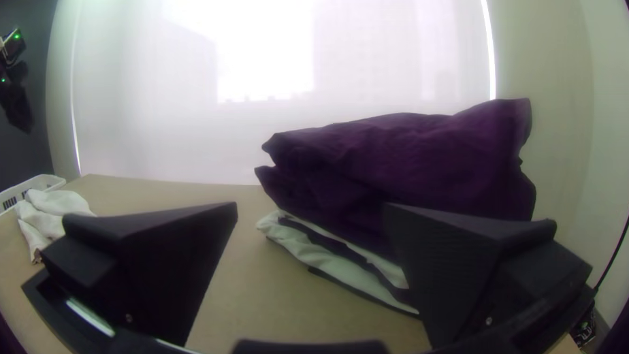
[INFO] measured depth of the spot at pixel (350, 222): 218mm
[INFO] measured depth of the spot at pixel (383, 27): 549mm
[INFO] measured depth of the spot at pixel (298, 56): 594mm
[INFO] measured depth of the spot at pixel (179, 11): 537mm
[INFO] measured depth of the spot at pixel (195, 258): 70mm
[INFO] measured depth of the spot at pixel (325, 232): 253mm
